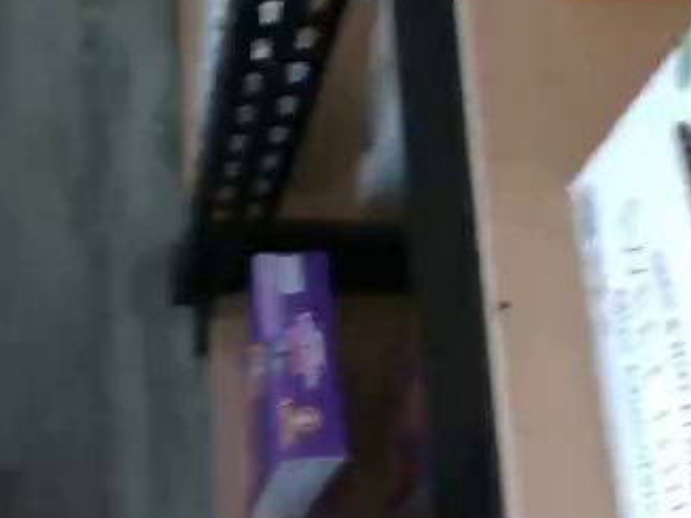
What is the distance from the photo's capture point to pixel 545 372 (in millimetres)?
341

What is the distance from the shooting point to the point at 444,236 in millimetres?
389

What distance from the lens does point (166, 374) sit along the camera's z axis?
3.555 ft

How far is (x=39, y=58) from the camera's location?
3.893ft

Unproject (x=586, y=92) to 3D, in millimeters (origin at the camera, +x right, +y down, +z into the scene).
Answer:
(71, -49, 380)

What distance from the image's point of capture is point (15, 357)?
106.4cm

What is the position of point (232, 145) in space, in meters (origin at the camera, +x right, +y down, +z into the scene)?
(-0.075, -0.075, 0.866)

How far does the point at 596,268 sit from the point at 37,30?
943 mm

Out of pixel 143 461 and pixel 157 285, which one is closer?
pixel 143 461

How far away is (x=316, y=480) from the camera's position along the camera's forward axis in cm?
84.0

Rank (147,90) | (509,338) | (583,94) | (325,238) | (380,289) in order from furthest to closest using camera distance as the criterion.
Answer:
(147,90)
(380,289)
(325,238)
(583,94)
(509,338)

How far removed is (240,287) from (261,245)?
6.7 centimetres

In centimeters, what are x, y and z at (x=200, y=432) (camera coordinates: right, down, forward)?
(-12.2, 14.4, 106.7)

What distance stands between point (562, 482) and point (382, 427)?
697mm

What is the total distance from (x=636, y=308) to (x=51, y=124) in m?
0.916

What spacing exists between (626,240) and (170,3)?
0.971m

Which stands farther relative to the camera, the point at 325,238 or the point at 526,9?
the point at 325,238

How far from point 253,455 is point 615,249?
23.16 inches

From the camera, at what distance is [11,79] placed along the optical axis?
1172mm

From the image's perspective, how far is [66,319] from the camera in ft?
3.564

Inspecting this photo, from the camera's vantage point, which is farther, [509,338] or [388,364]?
[388,364]

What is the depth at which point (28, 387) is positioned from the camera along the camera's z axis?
105.6 cm

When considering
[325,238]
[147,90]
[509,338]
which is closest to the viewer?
[509,338]
